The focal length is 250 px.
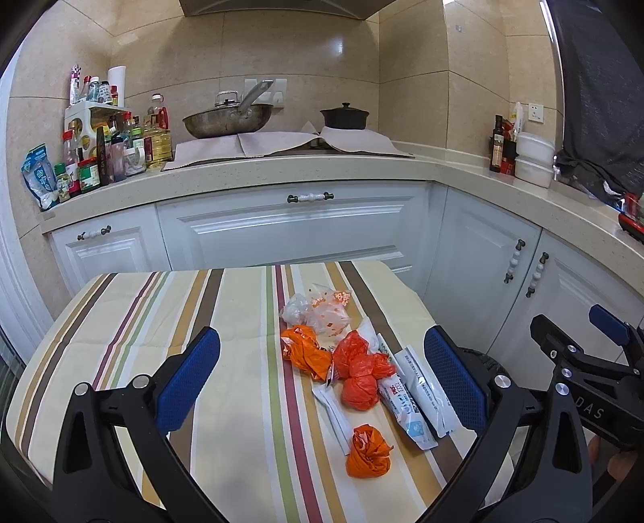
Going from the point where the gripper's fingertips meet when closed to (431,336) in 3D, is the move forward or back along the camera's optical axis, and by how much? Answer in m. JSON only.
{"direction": "back", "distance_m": 0.028}

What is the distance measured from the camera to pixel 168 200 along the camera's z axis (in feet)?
1.639

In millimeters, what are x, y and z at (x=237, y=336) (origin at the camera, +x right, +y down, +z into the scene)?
(-130, 117, 350)

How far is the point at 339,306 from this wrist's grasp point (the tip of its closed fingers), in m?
0.229

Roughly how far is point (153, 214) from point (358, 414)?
59.1cm

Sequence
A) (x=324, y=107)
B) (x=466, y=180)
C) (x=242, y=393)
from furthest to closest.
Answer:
(x=324, y=107) > (x=466, y=180) > (x=242, y=393)

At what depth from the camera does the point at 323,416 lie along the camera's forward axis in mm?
244

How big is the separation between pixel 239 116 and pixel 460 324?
0.947 metres

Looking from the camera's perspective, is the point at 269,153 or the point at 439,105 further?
the point at 439,105

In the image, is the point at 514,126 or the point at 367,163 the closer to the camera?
the point at 367,163

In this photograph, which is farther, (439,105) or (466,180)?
(439,105)

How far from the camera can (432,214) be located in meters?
0.771

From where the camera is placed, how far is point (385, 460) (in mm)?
174

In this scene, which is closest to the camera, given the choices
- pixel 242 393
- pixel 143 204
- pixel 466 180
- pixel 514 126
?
pixel 242 393

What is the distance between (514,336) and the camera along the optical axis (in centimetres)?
49.7

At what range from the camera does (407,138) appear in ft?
3.135

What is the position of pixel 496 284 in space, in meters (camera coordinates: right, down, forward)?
(0.471, 0.066, 0.554)

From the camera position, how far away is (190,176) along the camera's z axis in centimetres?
48.1

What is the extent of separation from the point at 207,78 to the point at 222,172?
70.4 cm

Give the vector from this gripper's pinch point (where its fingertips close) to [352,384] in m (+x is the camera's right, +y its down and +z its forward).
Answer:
(0.032, 0.099, 0.112)

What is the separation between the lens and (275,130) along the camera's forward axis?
100.2 cm

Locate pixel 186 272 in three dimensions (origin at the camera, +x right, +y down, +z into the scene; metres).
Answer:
(-0.311, 0.029, 0.506)

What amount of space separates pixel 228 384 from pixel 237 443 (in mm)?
85

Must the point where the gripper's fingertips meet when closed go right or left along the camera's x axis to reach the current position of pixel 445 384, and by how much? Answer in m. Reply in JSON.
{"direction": "right", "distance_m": 0.052}

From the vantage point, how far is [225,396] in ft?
0.845

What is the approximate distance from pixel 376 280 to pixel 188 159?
0.580m

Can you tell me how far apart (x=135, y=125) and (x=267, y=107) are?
0.474m
